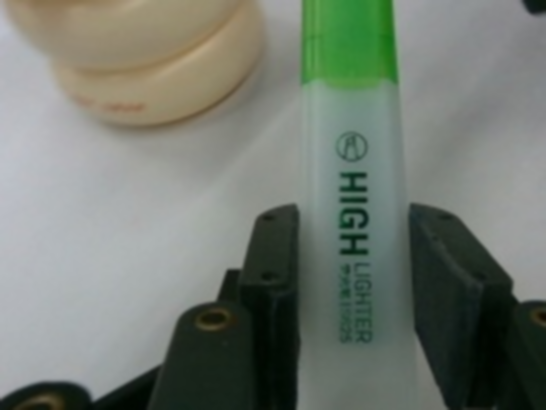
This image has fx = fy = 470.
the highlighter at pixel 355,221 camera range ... 9 cm
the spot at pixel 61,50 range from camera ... 19 cm
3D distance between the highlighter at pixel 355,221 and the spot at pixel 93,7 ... 13 cm
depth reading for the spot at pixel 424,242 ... 8 cm
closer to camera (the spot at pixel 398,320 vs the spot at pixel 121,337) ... the spot at pixel 398,320
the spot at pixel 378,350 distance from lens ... 8 cm
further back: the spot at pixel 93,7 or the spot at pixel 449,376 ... the spot at pixel 93,7
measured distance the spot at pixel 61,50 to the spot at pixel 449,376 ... 18 cm
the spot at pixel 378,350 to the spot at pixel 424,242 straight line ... 2 cm
